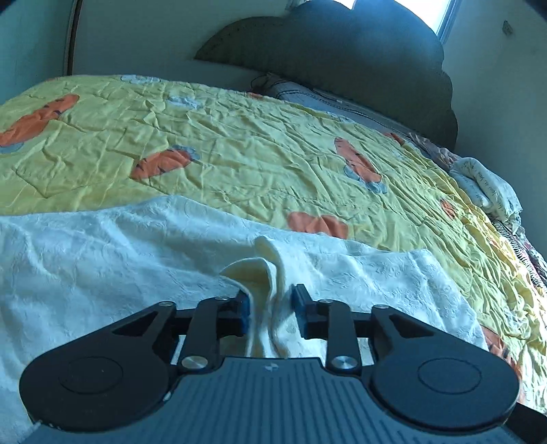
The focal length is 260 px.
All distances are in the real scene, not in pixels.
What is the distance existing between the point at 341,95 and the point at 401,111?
48.6cm

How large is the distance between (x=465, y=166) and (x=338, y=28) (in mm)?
974

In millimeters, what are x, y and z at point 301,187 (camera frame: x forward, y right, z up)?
(331, 41, 55)

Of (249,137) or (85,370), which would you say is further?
(249,137)

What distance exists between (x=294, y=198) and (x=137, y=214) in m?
0.18

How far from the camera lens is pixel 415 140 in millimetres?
1230

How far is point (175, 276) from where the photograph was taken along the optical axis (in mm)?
163

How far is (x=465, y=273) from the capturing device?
0.32 m

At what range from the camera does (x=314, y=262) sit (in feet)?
0.65

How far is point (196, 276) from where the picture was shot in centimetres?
17.1

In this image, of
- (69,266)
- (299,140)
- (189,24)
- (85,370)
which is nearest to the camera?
(85,370)

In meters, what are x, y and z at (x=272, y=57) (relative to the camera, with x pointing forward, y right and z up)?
(1.124, 0.014, 0.907)

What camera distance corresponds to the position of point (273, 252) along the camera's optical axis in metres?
0.15

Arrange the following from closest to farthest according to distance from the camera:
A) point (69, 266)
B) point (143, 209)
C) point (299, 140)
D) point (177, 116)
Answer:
point (69, 266)
point (143, 209)
point (177, 116)
point (299, 140)

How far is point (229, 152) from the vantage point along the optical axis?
0.33m

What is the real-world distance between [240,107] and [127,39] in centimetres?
105.9

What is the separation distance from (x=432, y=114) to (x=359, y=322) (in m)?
2.05

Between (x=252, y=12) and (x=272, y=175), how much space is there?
3.951 ft

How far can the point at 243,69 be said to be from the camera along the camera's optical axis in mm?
1156

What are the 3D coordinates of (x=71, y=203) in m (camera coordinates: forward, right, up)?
(0.181, -0.182, 0.024)

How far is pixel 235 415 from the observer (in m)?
0.04

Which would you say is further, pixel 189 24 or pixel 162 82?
pixel 189 24

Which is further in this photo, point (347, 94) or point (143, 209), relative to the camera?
point (347, 94)
